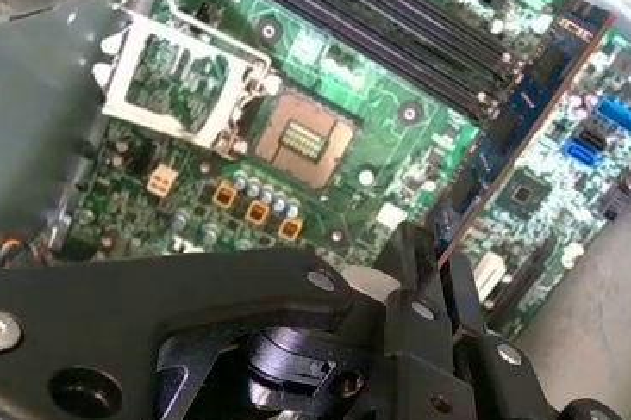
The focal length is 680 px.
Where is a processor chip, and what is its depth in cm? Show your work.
Position in the image: (304, 140)
Edges: (269, 120), (340, 158)
Apparent size = √((340 − 269)² + (158 − 120)²) = 81 px
Physical size ≈ 3.9 cm
Depth = focal length × physical size ÷ apparent size = 680 × 3.9 ÷ 81 = 32.7 cm
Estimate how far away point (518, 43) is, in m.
0.314
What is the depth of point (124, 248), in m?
0.363
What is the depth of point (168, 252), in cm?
36.5
